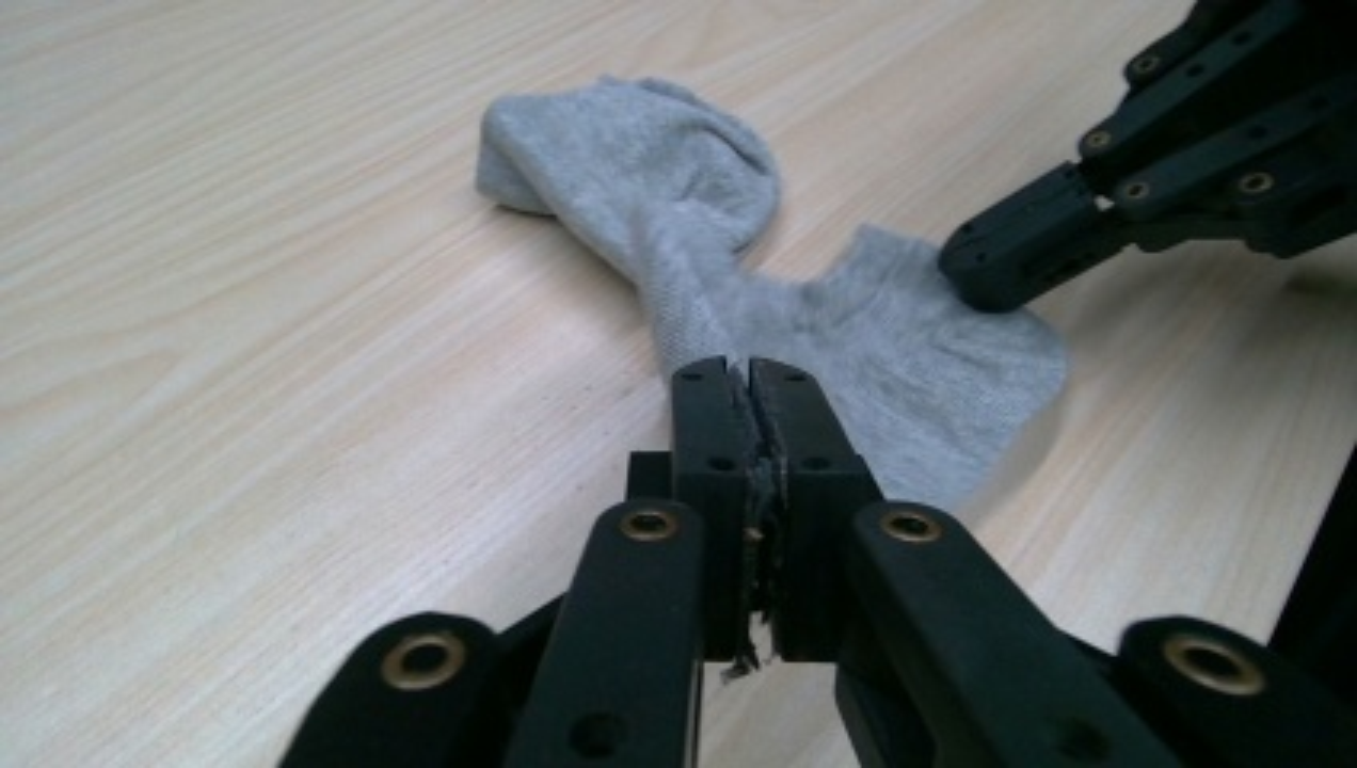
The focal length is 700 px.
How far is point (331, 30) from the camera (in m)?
0.278
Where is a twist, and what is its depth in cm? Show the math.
Position in the image: (680, 273)
Edges: (487, 111), (1010, 445)
Apparent size = sqrt((1010 - 487)**2 + (445 - 111)**2) = 621 px
True size ~ 16.9 cm
Distance = focal length * true size / apparent size = 700 * 16.9 / 621 = 19.0 cm
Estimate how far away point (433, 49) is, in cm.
27.3
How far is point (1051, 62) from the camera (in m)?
0.287
